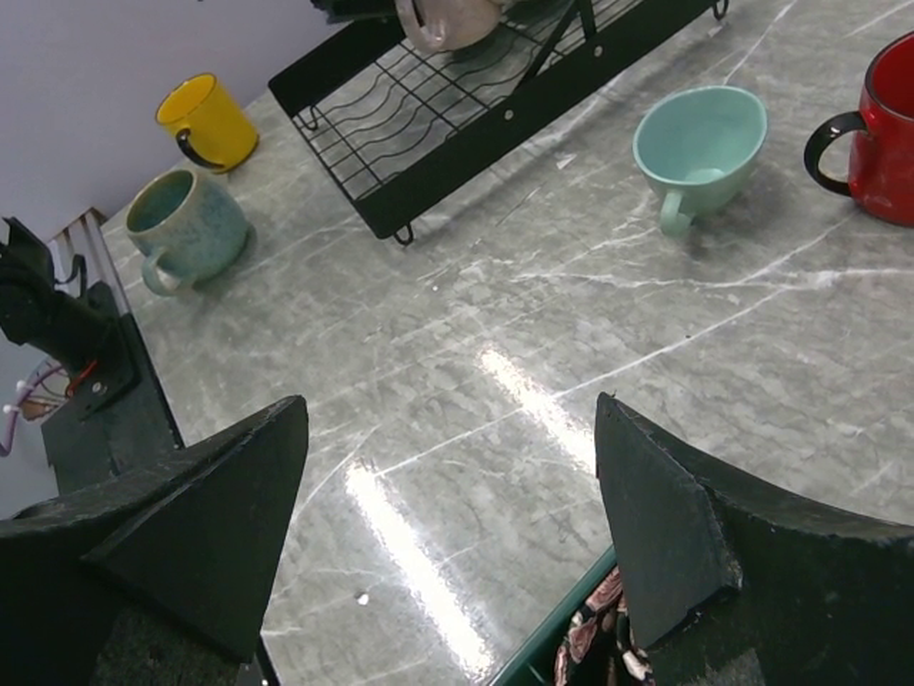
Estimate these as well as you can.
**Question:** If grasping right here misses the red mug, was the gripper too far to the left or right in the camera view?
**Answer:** Left.

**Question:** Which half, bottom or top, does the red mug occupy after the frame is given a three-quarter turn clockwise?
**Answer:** Top.

